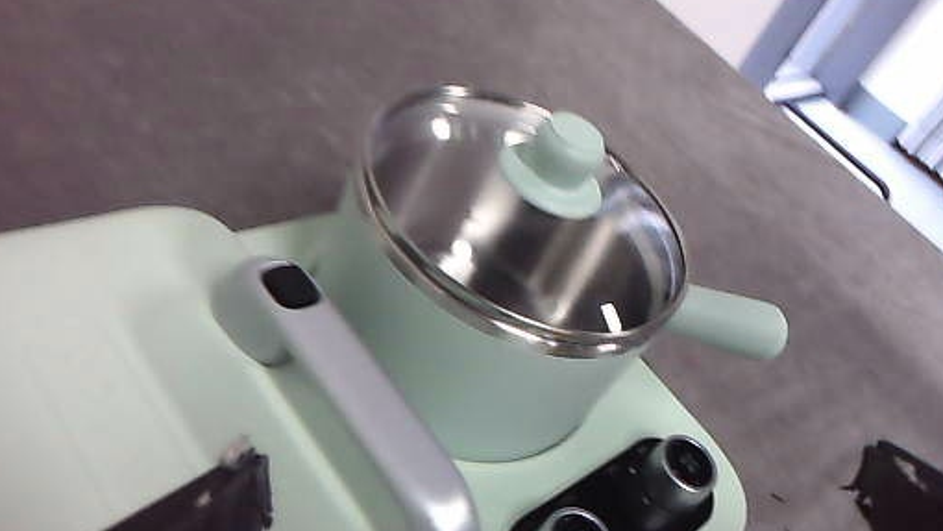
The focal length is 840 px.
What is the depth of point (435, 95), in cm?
39.1
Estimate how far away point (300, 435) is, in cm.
30.4
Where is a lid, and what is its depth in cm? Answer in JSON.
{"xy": [502, 204], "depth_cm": 35.5}
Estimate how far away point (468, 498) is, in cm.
28.3
